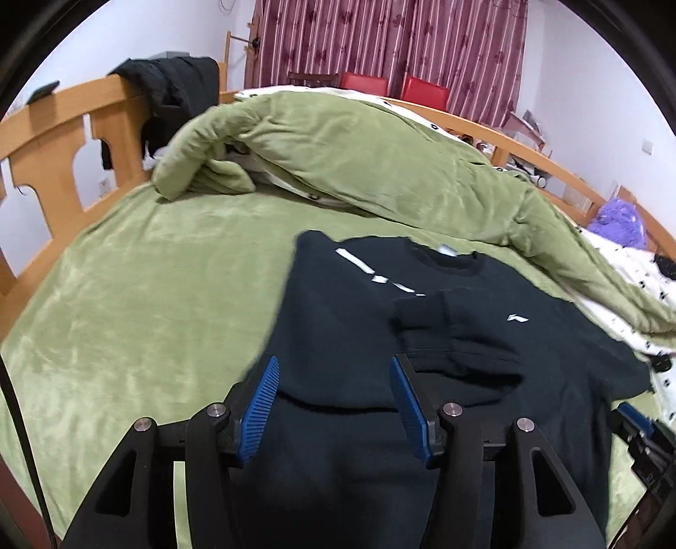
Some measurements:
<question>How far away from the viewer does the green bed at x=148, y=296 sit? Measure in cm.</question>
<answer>31.6 cm</answer>
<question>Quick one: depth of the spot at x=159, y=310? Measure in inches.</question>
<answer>11.8 in</answer>
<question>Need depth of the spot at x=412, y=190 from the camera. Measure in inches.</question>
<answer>20.6 in</answer>
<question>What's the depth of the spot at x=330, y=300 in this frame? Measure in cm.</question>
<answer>32.7 cm</answer>
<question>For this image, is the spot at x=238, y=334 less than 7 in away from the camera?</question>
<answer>no</answer>
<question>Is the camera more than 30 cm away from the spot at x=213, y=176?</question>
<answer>yes</answer>
